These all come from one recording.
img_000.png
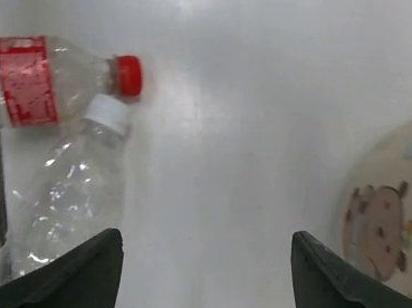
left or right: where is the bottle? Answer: left
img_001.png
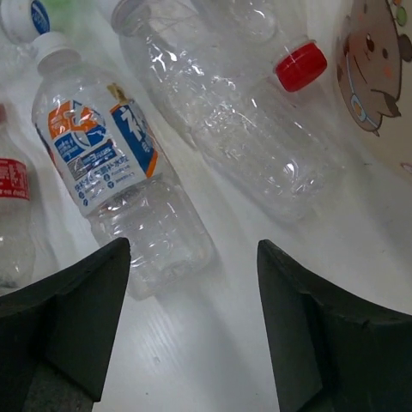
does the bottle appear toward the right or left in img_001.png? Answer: left
